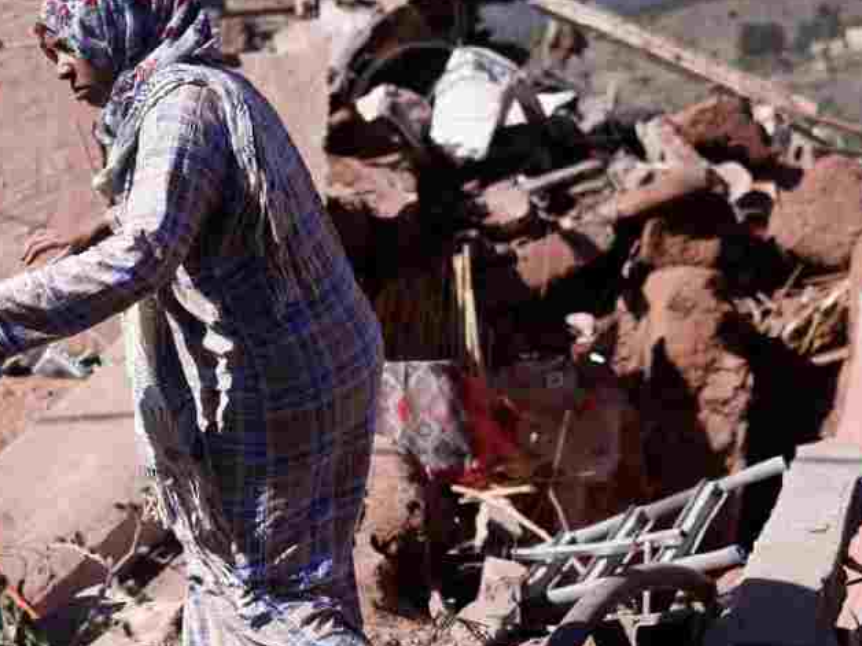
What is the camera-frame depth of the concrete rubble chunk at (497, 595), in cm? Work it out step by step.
Edges: (516, 561), (478, 639)
Physical span across the line of sight ≈ 26.3 cm
Span in the image = √((516 - 478)² + (639 - 561)²) = 87 px
Focal length ≈ 1260 px
Depth = focal length × physical span / span in the image = 1260 × 26.3 / 87 = 380.9 cm
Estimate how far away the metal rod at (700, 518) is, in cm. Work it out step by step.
Edges: (717, 483), (677, 556)
Physical span across the line of sight ≈ 27.0 cm
Span in the image = √((717 - 677)² + (556 - 483)²) = 83 px
Depth = focal length × physical span / span in the image = 1260 × 27.0 / 83 = 409.9 cm
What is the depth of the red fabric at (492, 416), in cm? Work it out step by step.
Edges: (470, 372), (494, 473)
Physical span across the line of sight ≈ 42.4 cm
Span in the image = √((494 - 470)² + (473 - 372)²) = 104 px
Depth = focal length × physical span / span in the image = 1260 × 42.4 / 104 = 513.7 cm
